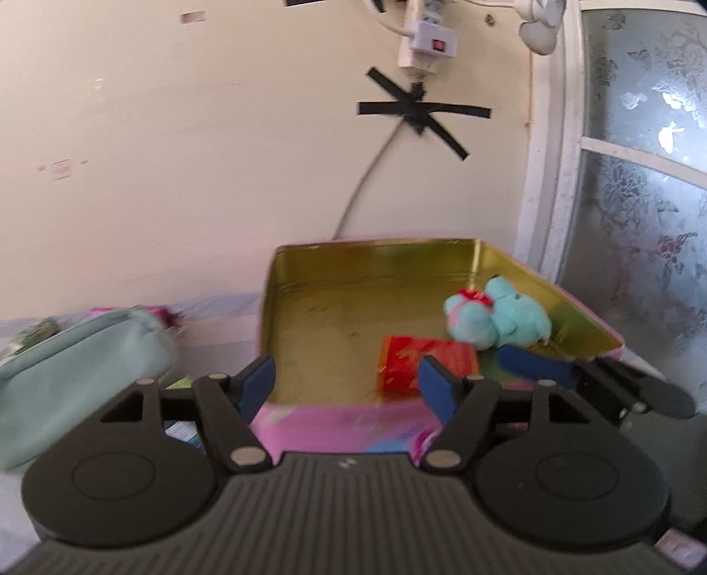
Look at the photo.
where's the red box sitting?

inside the open tin

Can you tell me whether the pink tin box at (345,425) or the point at (499,316) is closer to the camera?

the pink tin box

Find the depth of the surface at (349,182).

42.3 cm

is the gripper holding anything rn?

no, nothing in its grip

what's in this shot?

A black gripper faces an open tin with a gold interior holding a few small items, with a pale green pouch to its left and a wall with a taped-up cable behind.

What distance separates the surface at (539,435) from the camera?

6.1 cm

Does the small red box at (403,364) fall at a range of less than 40 cm from the camera? Write 1 for yes and 0 for no.

1

